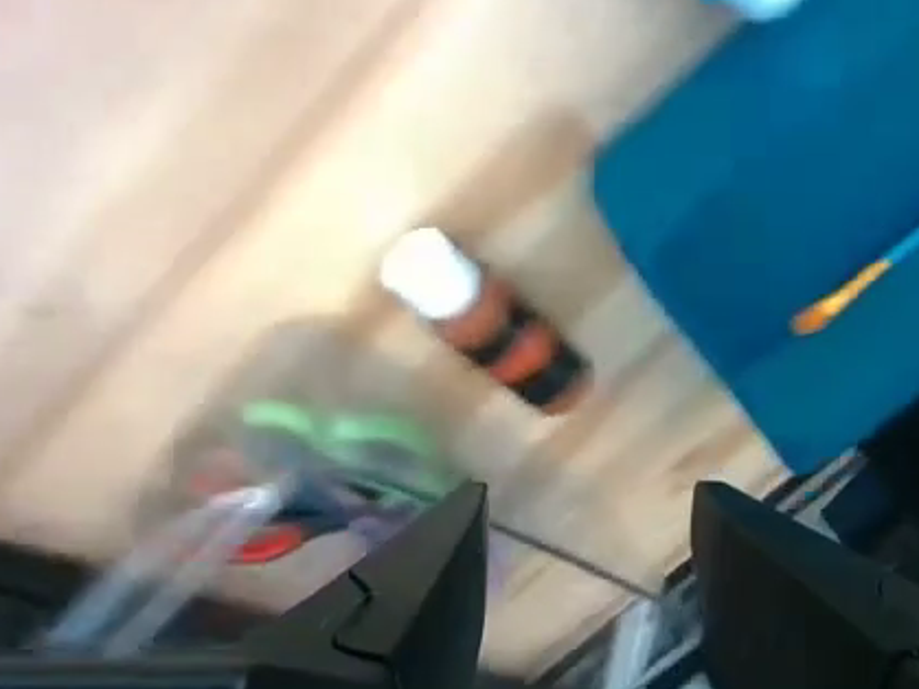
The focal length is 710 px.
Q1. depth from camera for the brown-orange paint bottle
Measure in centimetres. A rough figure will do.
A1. Around 27 centimetres

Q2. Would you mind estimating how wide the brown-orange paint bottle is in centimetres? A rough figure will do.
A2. Around 3 centimetres

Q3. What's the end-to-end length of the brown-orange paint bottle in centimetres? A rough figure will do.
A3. Around 10 centimetres

